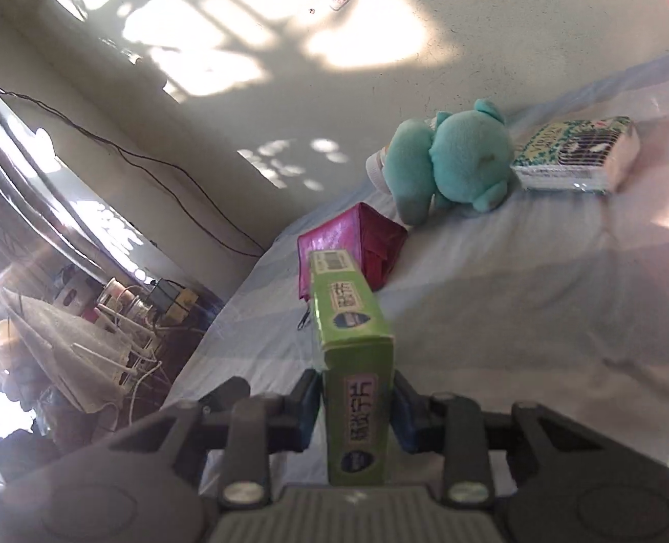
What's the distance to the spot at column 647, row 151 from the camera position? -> 167 mm
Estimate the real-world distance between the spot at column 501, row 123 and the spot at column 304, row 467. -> 276 mm
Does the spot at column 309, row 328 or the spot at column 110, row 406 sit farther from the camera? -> The spot at column 110, row 406
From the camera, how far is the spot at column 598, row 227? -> 166 mm
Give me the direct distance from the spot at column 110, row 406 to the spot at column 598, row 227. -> 847 mm
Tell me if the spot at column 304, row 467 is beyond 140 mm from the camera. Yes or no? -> Yes
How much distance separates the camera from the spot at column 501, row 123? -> 251 mm
